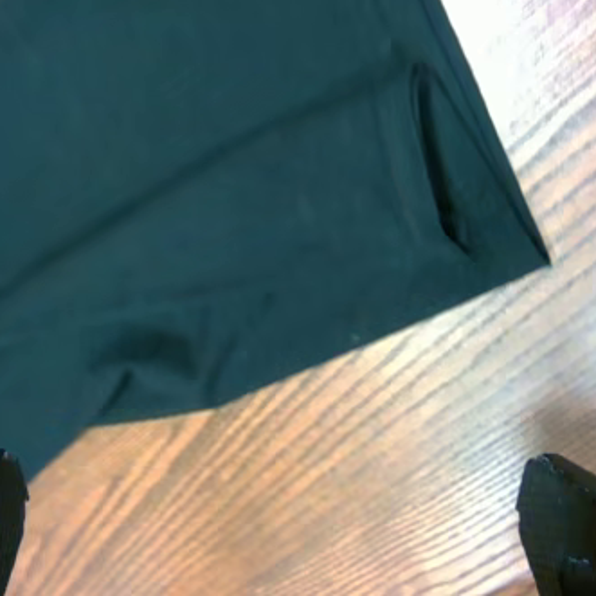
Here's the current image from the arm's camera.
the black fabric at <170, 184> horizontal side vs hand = Left
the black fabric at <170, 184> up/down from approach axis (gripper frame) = 24mm down
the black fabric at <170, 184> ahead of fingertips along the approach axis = 253mm
